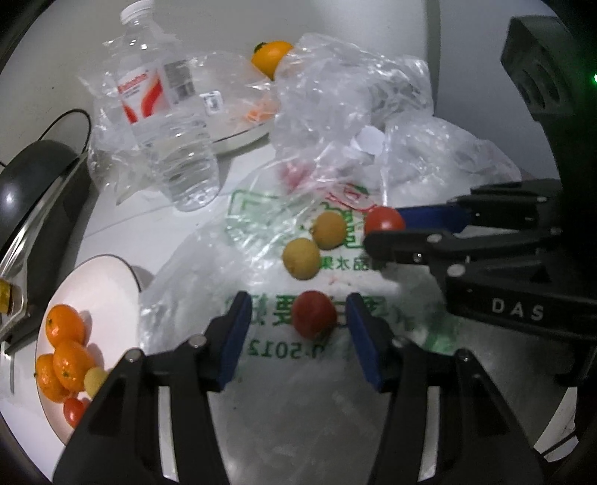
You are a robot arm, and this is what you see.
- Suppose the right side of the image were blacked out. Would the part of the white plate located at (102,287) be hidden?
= no
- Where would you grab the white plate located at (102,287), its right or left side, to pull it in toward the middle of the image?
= right
